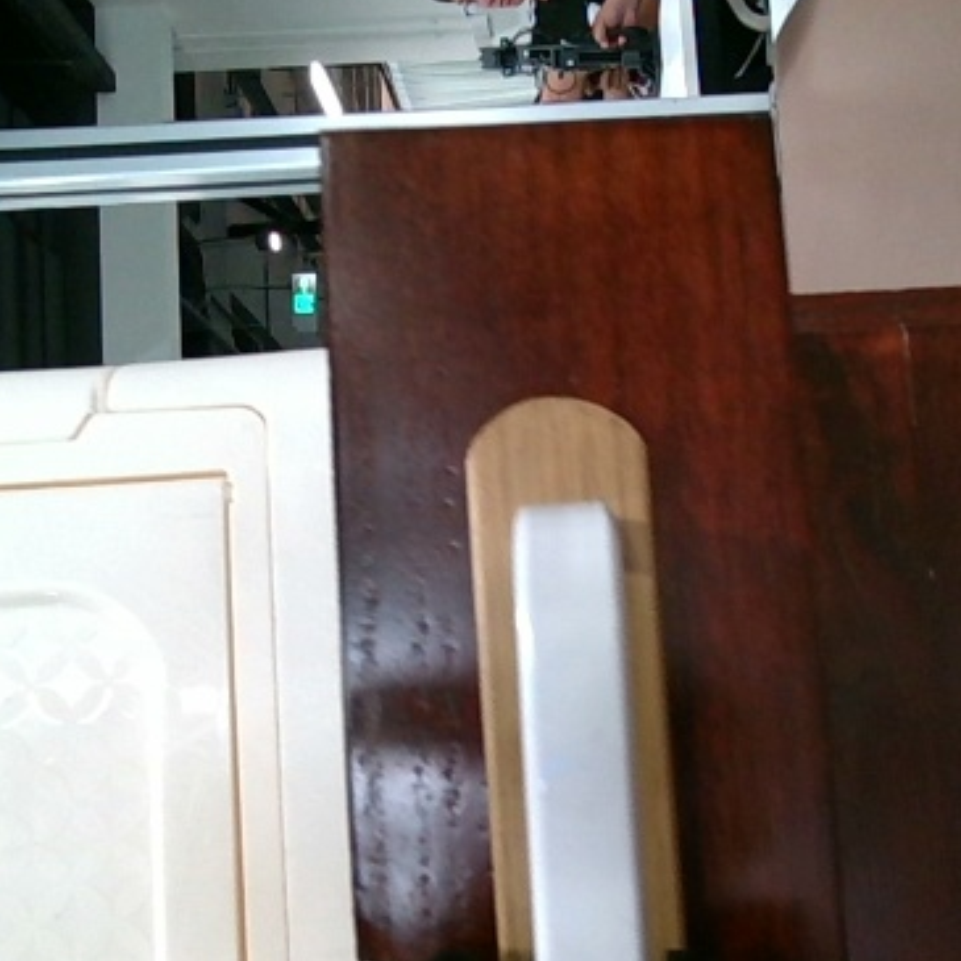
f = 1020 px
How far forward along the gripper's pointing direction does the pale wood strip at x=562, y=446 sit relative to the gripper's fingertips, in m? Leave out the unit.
0.012

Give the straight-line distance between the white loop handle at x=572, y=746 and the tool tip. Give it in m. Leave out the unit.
0.047

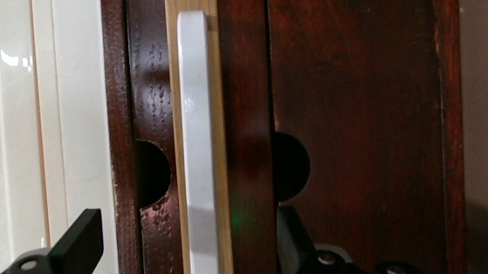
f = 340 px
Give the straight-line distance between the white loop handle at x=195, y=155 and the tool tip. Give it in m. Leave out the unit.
0.022

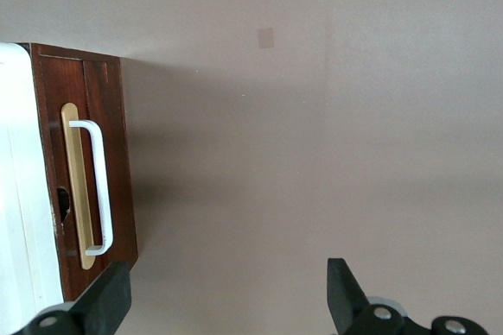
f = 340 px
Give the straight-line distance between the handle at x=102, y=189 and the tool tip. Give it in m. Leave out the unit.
0.303

